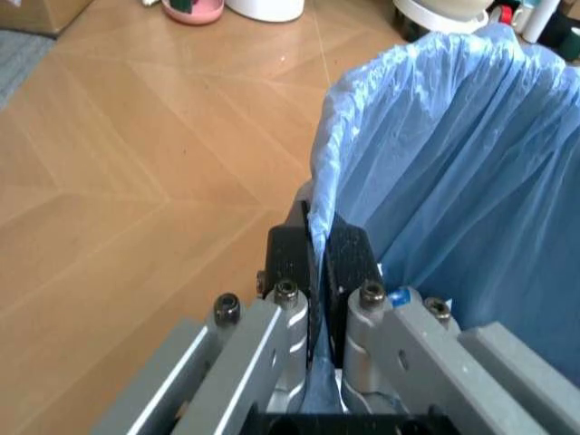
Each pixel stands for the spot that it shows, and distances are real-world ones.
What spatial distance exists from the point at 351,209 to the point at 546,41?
187.6 cm

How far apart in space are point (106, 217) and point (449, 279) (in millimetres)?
570

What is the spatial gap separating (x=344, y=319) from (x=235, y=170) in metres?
0.61

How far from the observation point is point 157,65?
83.4cm

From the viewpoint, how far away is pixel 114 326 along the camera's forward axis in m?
0.45

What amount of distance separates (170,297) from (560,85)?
50.1cm

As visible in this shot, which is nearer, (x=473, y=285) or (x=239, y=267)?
(x=473, y=285)

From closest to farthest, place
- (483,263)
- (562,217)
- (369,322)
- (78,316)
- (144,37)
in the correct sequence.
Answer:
(369,322) → (562,217) → (483,263) → (78,316) → (144,37)

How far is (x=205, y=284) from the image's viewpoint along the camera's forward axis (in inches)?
20.05

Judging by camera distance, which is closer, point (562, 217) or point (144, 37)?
point (562, 217)

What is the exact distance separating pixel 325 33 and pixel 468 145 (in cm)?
107.9

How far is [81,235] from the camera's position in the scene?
52.0cm

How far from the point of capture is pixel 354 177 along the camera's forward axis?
0.18 meters

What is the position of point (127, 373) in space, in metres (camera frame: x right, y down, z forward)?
(-0.234, 0.169, 0.420)

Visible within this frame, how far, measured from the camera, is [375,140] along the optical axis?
0.17 meters

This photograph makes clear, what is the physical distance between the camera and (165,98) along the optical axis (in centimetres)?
76.1

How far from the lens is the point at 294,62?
0.97 metres

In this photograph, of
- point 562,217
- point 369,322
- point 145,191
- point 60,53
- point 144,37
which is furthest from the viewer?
point 144,37

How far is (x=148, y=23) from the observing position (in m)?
0.95

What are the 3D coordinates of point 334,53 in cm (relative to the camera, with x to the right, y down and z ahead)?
(17.0, -45.2, 105.9)

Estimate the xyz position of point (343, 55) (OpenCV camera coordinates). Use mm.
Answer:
(200, -444, 1058)

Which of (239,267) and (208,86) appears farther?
(208,86)

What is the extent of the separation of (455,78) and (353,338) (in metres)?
0.14
